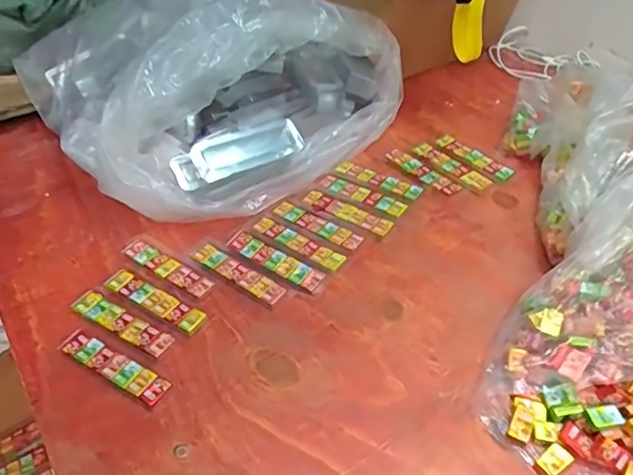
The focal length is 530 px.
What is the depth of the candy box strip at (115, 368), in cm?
48.8
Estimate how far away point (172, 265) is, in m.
0.574
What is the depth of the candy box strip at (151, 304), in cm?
54.1
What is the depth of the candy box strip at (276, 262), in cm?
57.8
